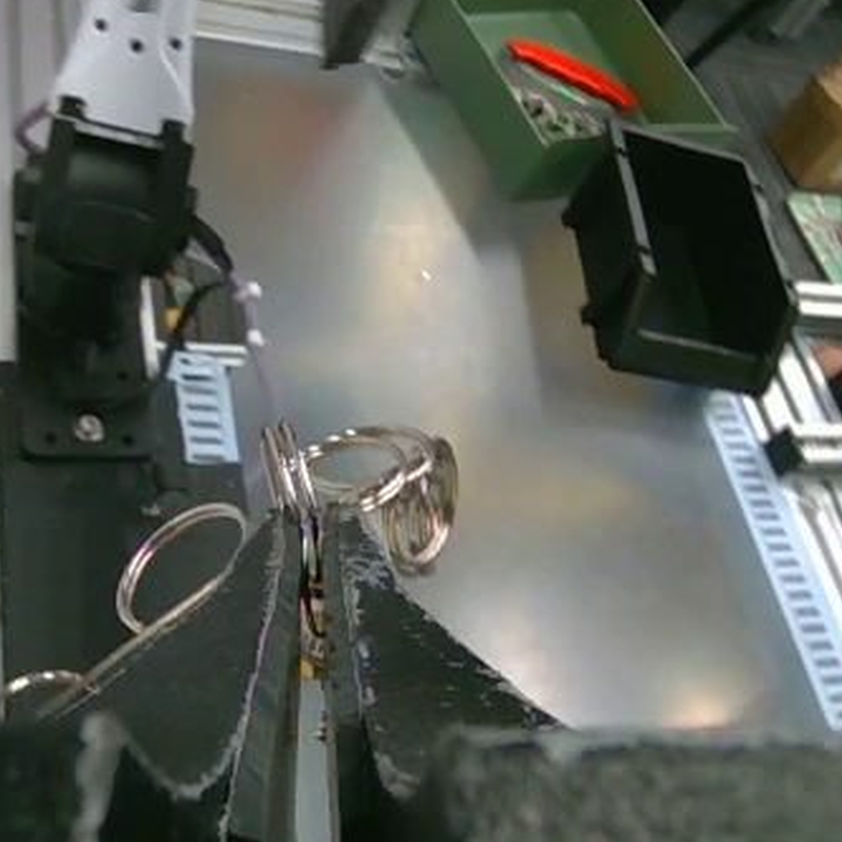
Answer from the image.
> Sweeping sideways from the photo's centre, which direction gets you to the black box at 691,249 before you hit the edge, left or right?
right
> Suppose the black box at 691,249 moved straight down the image without any sideways drift. Would it end up in the right half of the frame?
yes
